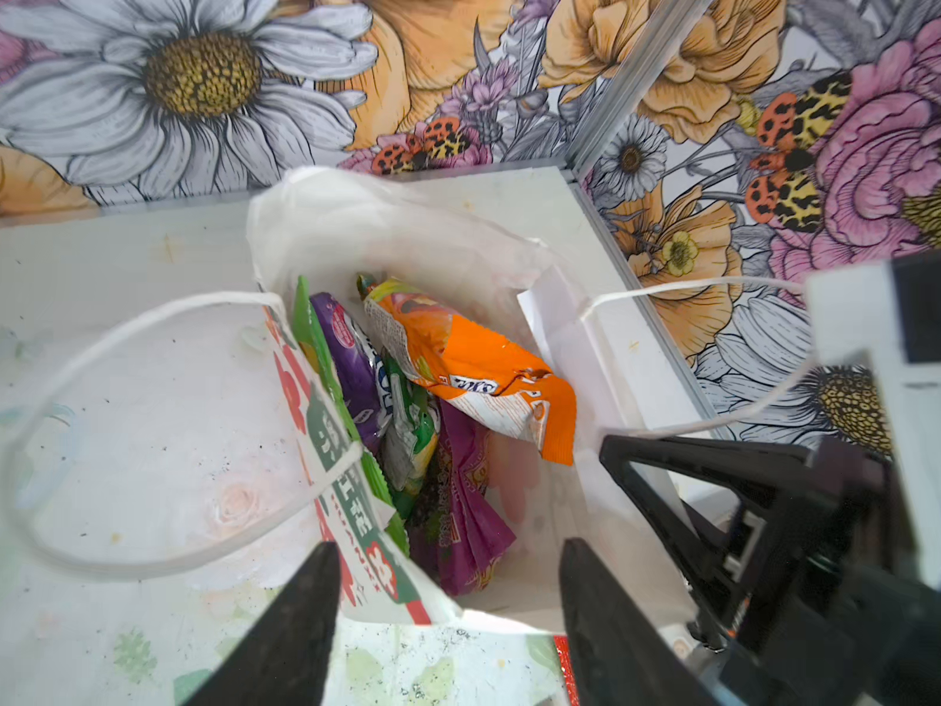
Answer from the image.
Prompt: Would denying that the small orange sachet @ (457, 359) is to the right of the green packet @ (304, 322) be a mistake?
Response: Yes.

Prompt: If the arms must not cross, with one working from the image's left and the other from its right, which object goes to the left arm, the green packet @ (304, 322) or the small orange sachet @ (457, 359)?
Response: The green packet.

